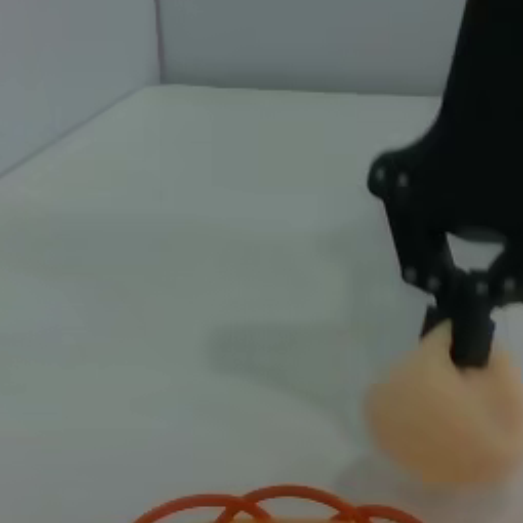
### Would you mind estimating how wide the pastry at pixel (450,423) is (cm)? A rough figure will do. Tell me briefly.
The span of the pastry at pixel (450,423) from edge to edge is 5 cm.

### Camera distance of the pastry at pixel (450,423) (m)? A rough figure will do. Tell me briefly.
The estimated depth of the pastry at pixel (450,423) from the camera is 0.43 m.

